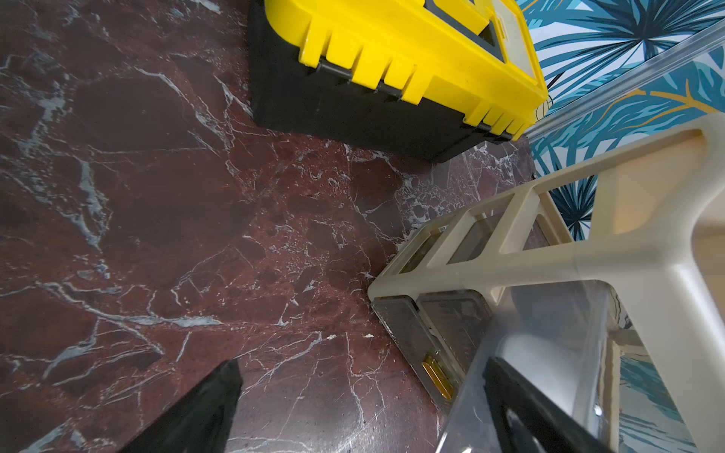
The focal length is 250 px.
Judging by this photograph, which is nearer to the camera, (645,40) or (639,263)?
(639,263)

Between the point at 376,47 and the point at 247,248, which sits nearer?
the point at 376,47

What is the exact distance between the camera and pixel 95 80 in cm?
21.8

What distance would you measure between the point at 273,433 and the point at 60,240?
0.723ft

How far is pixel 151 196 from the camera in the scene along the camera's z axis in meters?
0.220

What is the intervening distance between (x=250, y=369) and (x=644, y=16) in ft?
2.721

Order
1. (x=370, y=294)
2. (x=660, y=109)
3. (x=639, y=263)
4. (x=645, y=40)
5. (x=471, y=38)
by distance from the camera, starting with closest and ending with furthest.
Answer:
1. (x=639, y=263)
2. (x=471, y=38)
3. (x=370, y=294)
4. (x=645, y=40)
5. (x=660, y=109)

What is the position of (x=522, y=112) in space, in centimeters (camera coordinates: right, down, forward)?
(20.3, -13.4, 32.0)

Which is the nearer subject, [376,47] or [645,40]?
[376,47]

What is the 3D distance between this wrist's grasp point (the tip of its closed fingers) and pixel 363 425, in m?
0.235

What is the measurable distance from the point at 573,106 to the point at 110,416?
1003mm

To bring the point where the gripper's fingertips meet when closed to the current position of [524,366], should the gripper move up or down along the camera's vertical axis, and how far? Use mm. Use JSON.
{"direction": "down", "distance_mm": 24}

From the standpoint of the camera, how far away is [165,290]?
0.210 meters

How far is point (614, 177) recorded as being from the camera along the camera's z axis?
7.84 inches

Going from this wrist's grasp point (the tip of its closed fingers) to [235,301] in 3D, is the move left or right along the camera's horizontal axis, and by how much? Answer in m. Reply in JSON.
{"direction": "left", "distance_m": 0.118}

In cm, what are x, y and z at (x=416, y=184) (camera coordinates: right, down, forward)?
(9.1, -6.5, 42.1)

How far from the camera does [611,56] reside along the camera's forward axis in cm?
55.2

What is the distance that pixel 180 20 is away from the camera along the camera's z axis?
27.0 cm

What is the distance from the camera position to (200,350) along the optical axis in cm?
21.3

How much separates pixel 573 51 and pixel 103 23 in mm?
757

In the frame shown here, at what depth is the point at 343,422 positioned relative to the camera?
263mm

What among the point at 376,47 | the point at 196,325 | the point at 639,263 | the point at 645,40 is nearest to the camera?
the point at 639,263

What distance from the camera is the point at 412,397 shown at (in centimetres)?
31.7

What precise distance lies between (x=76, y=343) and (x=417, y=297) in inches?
10.26

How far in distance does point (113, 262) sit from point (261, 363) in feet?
0.465

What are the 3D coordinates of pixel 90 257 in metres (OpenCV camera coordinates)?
(-0.204, 0.022, 0.190)

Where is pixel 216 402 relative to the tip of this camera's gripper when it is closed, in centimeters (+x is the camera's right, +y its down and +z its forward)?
(-4.6, 0.2, -1.5)
